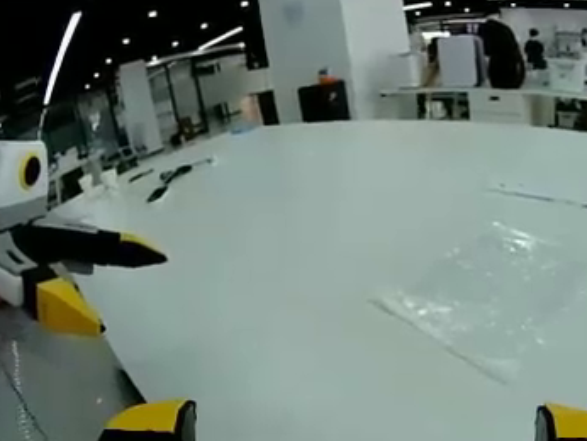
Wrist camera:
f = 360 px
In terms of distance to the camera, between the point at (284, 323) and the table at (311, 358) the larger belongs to the point at (284, 323).
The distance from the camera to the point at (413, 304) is 33.4 cm.
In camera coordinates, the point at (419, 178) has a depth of 65.6 cm.
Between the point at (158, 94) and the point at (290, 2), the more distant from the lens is the point at (158, 94).
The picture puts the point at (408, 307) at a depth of 33.2 cm.
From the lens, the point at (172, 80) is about 585.0 cm away.
